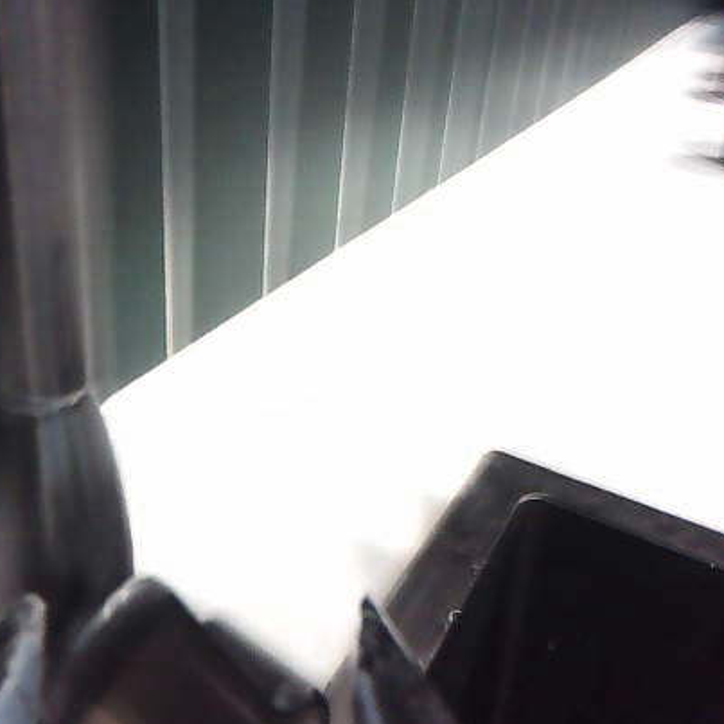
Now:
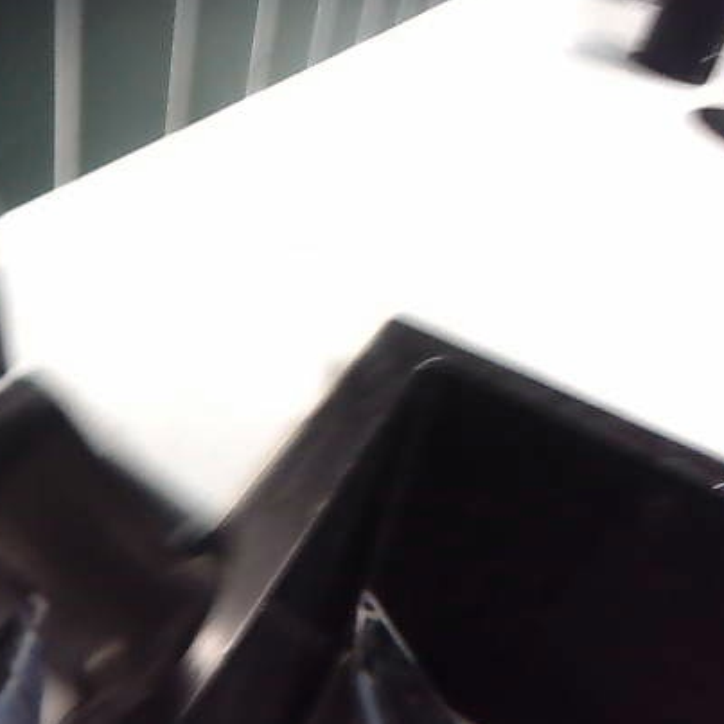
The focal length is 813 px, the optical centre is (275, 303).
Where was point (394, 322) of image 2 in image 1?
[490, 458]
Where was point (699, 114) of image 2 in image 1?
out of view
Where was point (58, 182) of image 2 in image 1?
[171, 352]
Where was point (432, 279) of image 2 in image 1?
[530, 409]
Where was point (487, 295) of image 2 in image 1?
[589, 422]
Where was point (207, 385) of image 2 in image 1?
[314, 531]
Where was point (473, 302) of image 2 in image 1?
[575, 431]
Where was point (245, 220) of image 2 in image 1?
[342, 362]
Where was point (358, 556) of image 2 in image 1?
[480, 700]
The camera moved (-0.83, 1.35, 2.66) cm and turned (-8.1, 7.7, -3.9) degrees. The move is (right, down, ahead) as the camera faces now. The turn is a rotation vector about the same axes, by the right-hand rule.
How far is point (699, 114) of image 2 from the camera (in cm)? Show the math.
Same point in image 1: out of view, so can't triangulate
Estimated depth ~ 75.7 cm
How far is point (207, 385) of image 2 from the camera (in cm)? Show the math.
Same point in image 1: (314, 531)
Lens distortion: small
Without the rotation = (314, 531) rotated by (8.1, -7.7, 3.9) degrees = (194, 410)
Shift in y = 410 - 385 = 25 px
Pixels from centre = 410 - 303 = 107 px
Depth = (focal length * move down - pixels from centre * move ahead) / shift = (813 * 1.35 - 107 * 2.66) / 25 = (1097.55 - 284.62) / 25 = 812.93 / 25 = 32.5 cm
